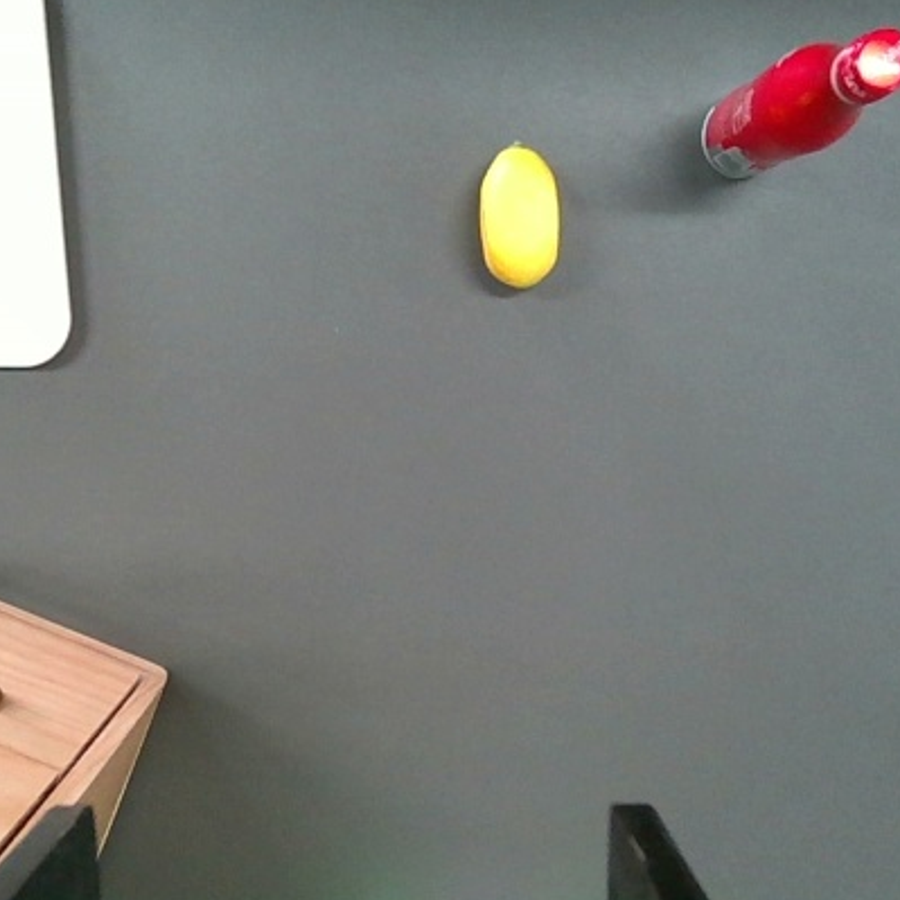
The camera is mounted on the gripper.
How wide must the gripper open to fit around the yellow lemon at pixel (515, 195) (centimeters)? 4.7
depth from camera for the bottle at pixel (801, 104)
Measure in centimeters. 42.5
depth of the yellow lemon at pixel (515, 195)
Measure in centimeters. 52.0
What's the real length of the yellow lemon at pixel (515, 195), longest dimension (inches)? 3.3
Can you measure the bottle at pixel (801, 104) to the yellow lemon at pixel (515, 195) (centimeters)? 16.0
